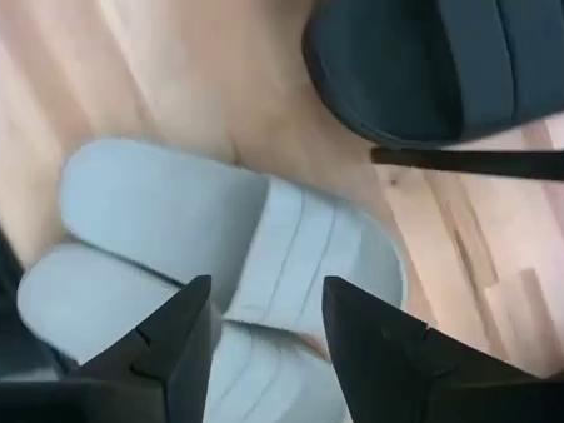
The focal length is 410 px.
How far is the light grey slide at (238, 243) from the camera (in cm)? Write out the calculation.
Physical span ≈ 24.7 cm
Edges: (60, 196), (406, 289)
Span in pixels = sqrt((406 - 60)^2 + (289 - 196)^2) = 358 px
Depth = focal length * physical span / span in pixels = 410 * 24.7 / 358 = 28.3 cm
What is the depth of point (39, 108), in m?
0.289
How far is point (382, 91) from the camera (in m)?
0.218
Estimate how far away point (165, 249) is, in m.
0.277
